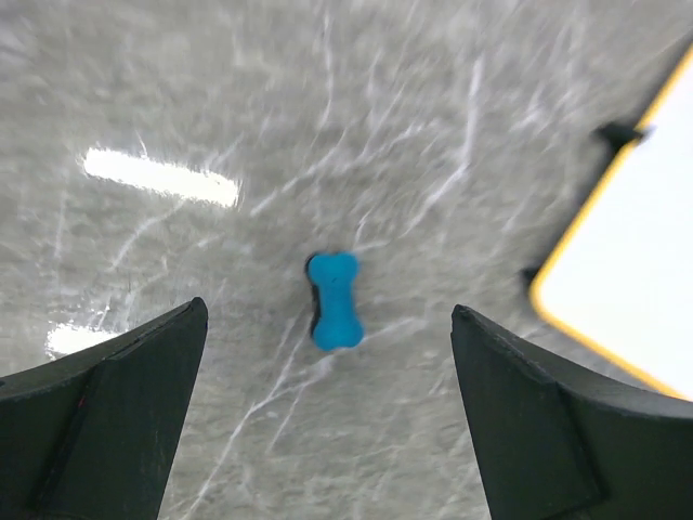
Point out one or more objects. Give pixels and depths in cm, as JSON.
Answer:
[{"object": "small blue eraser", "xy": [334, 300], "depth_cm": 31.3}]

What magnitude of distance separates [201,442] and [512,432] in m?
0.28

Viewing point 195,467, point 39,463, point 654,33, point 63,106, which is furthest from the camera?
point 654,33

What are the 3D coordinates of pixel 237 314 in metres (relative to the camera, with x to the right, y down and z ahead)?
(-0.080, 0.039, 0.316)

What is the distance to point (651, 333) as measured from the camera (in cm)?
38.8

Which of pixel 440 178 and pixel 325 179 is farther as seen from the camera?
pixel 440 178

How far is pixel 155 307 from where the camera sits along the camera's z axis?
0.30 meters

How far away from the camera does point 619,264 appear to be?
0.37 metres

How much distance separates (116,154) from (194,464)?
231 mm

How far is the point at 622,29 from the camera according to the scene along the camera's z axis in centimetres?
38.7

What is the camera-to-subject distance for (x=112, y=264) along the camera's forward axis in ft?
0.95

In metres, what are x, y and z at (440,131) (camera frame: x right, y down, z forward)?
(0.078, -0.108, 0.347)

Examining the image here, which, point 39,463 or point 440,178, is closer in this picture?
point 39,463

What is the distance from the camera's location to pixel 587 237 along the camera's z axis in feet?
1.17

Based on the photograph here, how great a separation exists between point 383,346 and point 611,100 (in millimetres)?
312

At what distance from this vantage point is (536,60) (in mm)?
366

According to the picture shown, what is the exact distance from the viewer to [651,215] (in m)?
0.36

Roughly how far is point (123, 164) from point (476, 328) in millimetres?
263
